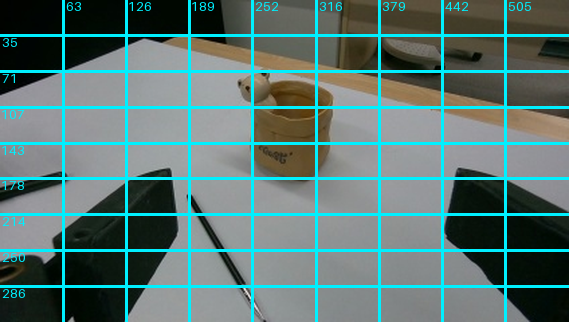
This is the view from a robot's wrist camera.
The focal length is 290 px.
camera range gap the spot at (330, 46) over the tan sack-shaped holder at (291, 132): 1245 millimetres
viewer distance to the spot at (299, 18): 1481 millimetres
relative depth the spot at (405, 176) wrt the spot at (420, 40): -1022 millimetres
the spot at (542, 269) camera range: 64 millimetres
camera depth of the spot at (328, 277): 223 millimetres
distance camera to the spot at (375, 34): 1402 millimetres
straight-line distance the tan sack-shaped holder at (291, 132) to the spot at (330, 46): 1388 millimetres
